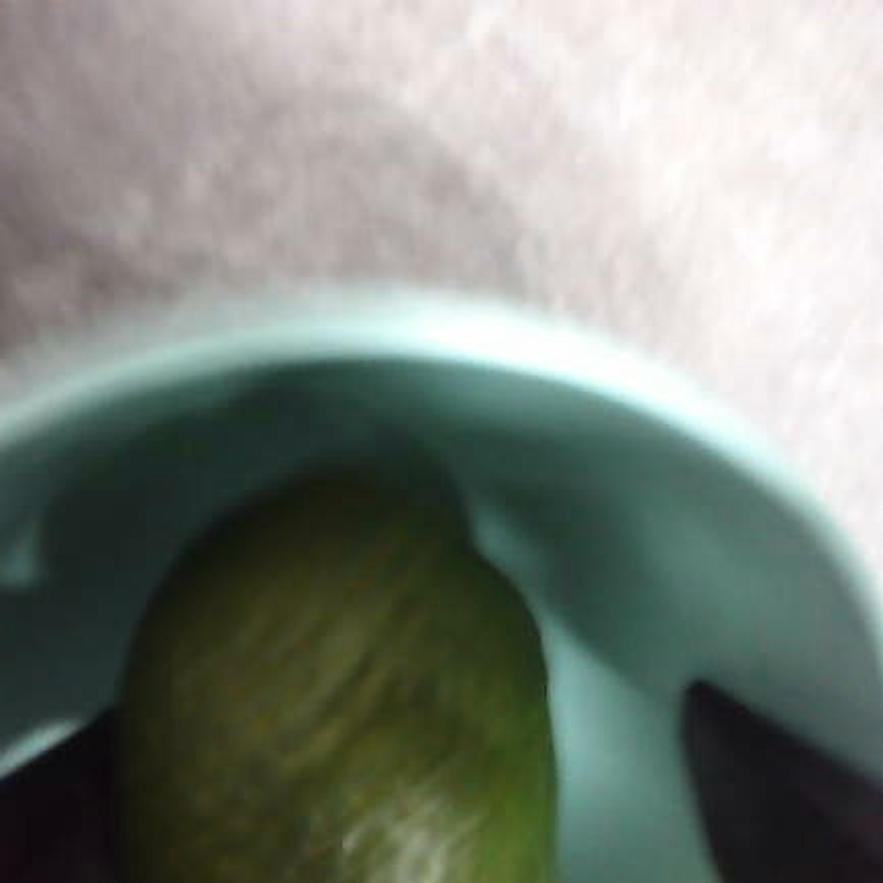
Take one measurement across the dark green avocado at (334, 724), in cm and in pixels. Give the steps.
Real size ≈ 4.4 cm
Opposite edges: (117, 724), (549, 724)
Size in the image = 549 − 117 = 432 px
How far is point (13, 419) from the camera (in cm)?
11.7
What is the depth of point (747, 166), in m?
0.138
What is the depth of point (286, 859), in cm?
8.1
